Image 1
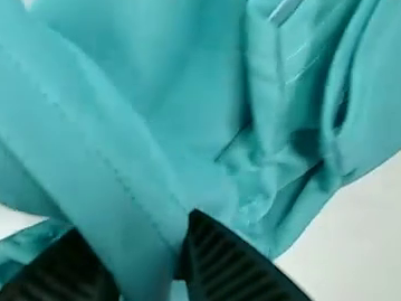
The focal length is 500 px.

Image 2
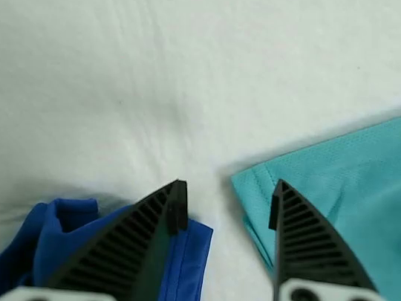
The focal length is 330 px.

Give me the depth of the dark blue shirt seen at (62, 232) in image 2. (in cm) about 14.8 centimetres
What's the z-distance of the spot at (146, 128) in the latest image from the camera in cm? about 16.4 centimetres
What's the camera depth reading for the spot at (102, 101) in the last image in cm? about 16.0 centimetres
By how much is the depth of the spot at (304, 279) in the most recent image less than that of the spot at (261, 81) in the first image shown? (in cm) 8.9 centimetres
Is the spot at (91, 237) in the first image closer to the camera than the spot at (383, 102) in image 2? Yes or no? yes
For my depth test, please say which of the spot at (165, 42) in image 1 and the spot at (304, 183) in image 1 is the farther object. the spot at (304, 183) in image 1
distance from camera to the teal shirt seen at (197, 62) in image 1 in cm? about 17.1 centimetres
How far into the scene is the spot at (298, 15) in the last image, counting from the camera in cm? about 14.2 centimetres
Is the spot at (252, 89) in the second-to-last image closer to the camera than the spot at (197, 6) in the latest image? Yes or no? no
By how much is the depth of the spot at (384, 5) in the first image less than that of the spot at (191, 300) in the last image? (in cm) 3.5 centimetres
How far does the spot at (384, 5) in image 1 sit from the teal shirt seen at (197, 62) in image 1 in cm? about 6.2 centimetres
